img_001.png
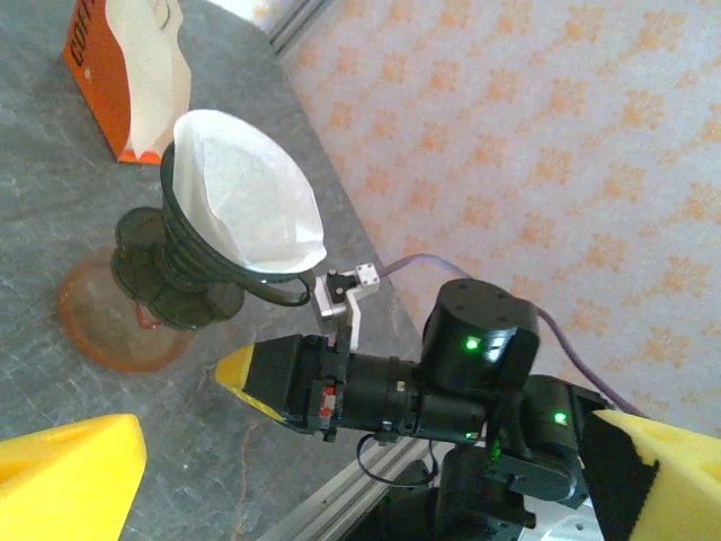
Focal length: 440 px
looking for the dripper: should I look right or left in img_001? left
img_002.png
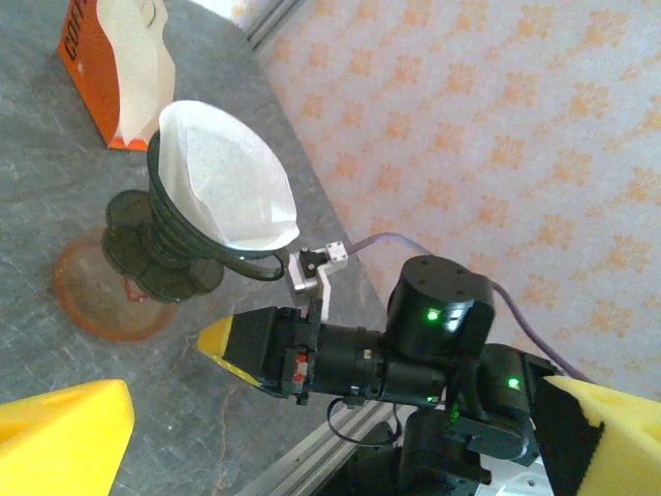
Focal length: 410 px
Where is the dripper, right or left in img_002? left
